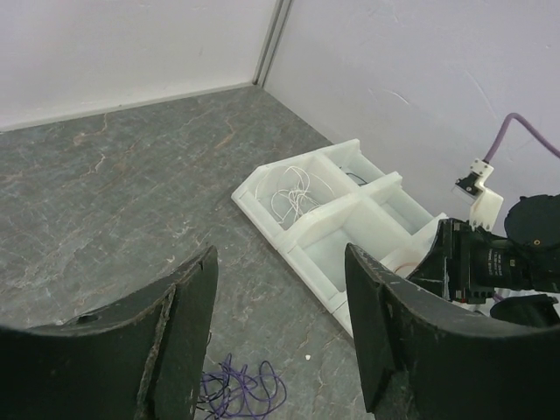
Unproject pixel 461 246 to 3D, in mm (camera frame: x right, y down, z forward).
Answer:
(200, 40, 387)

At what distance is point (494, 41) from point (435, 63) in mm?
105

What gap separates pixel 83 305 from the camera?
0.392 meters

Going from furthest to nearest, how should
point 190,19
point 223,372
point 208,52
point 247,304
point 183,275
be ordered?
point 208,52 → point 190,19 → point 247,304 → point 223,372 → point 183,275

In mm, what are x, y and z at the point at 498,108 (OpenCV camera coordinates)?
(404, -195, 645)

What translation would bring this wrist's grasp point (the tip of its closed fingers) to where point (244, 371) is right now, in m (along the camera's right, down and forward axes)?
(-0.046, 0.171, 0.256)

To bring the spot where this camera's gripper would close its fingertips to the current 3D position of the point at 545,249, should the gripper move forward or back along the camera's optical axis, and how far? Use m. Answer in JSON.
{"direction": "forward", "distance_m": 0.146}

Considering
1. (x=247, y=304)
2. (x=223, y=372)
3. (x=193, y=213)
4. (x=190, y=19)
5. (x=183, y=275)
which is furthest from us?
(x=190, y=19)

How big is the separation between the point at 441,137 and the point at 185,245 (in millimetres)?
570

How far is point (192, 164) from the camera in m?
0.619

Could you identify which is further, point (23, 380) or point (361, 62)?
point (361, 62)

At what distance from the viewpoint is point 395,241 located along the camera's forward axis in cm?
56.3

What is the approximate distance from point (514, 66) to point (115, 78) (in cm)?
72.8

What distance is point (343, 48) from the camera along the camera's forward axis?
78.7 centimetres

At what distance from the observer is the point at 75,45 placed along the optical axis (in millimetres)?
548

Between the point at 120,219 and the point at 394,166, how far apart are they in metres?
0.610

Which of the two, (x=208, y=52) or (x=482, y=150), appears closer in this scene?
(x=482, y=150)

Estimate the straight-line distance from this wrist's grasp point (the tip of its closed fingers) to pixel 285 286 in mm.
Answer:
371

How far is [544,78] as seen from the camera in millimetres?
587

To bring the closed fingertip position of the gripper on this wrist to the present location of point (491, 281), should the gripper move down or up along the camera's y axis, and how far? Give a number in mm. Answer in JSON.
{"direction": "down", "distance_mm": 58}

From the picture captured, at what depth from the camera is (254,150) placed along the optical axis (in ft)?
2.331

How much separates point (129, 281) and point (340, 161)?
1.569 ft

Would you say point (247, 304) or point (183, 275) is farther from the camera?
point (247, 304)

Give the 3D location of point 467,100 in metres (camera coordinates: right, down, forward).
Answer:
(0.360, -0.218, 0.671)

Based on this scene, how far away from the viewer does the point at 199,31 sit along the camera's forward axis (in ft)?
2.320

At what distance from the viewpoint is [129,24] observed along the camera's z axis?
0.590m

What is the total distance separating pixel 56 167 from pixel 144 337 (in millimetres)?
547
